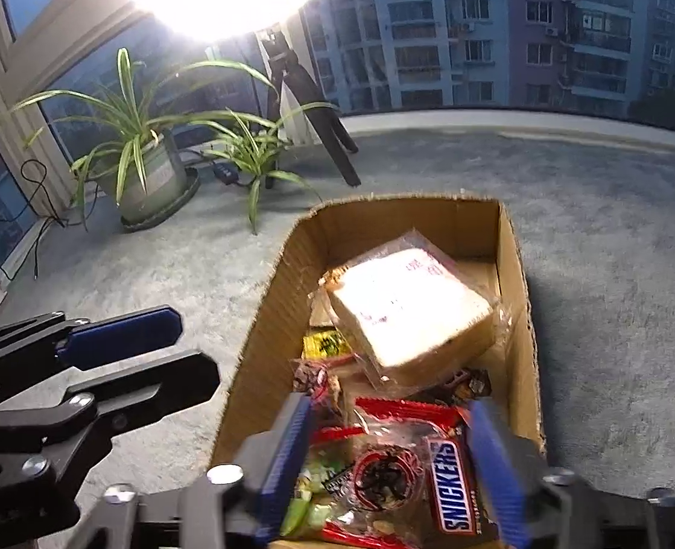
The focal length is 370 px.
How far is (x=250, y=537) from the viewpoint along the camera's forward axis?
6.1 centimetres

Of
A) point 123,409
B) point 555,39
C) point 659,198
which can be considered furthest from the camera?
point 555,39

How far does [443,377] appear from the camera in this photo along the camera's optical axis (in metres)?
0.206

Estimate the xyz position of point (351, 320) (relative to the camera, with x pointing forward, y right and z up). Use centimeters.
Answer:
(24.6, 0.9, -3.0)

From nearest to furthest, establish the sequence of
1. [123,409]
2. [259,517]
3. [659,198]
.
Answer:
[259,517], [123,409], [659,198]

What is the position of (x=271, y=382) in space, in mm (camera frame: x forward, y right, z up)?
(246, -46, -73)

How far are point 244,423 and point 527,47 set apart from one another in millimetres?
552

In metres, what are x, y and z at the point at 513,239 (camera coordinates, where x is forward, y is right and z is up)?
(0.236, 0.120, 0.026)

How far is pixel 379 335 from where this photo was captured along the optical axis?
0.220 meters

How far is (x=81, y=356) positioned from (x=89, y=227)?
649 millimetres

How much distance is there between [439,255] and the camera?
261 mm

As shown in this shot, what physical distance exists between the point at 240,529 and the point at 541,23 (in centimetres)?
57.9

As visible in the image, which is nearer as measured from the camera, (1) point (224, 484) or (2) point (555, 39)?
(1) point (224, 484)

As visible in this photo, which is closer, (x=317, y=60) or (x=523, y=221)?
(x=523, y=221)

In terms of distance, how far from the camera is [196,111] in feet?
1.894

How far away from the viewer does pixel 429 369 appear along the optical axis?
7.95 inches

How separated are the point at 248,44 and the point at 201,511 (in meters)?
0.602

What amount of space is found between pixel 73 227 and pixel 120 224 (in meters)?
0.231

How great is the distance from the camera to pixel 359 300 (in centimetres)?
24.8

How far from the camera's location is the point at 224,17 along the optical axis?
30.9cm

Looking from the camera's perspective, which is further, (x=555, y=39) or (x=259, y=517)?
(x=555, y=39)

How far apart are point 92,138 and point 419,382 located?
0.884 metres

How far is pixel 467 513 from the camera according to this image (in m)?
0.158
